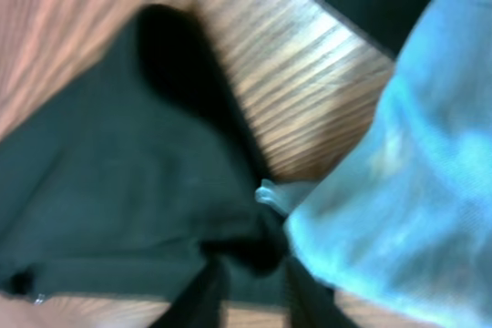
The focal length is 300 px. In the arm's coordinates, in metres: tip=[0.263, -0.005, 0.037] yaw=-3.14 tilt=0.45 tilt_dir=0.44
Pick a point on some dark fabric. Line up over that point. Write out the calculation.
Dark fabric: pixel (108, 194)
Going straight down, the gripper lands at: (293, 193)
Gap right in the image ≈ -0.125 m
Gap up in the image ≈ -0.048 m
Image right, in the arm's axes = (cos(yaw), sin(yaw)) = (cos(-3.14), sin(-3.14)) = (-1.000, -0.002)
Image up, in the arm's axes = (-sin(yaw), cos(yaw)) = (0.002, -1.000)
Move = gap right × image right + gap up × image up = -0.125 × (-1.000, -0.002) + (-0.048) × (0.002, -1.000) = (0.125, 0.048) m
New position = tip + move = (0.263, -0.005) + (0.125, 0.048) = (0.388, 0.043) m
Distance to move = √(0.125² + 0.048²) = 0.134 m
Lined up before the move (within 0.02 m)? 0.134 ≥ 0.02, so no
